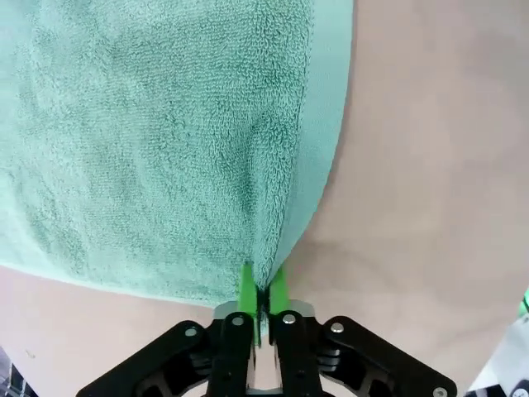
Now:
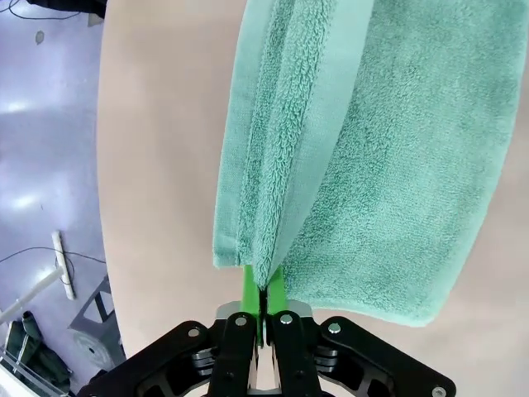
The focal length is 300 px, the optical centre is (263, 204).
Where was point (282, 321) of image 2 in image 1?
on the gripper
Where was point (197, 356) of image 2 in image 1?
on the gripper
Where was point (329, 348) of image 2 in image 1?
on the gripper
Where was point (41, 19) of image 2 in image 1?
out of view
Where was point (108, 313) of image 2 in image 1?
hidden
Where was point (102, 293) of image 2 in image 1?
hidden
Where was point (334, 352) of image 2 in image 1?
on the gripper
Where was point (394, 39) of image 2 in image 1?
out of view
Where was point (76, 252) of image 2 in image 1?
hidden
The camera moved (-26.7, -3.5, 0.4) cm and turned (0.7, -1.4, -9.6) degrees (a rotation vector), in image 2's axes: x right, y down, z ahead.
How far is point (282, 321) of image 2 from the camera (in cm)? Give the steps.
Same point in image 1: it moves with the camera, so can't triangulate
Estimated depth ~ 10.2 cm
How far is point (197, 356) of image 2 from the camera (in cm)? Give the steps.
Same point in image 1: it moves with the camera, so can't triangulate
Estimated depth ~ 9.2 cm
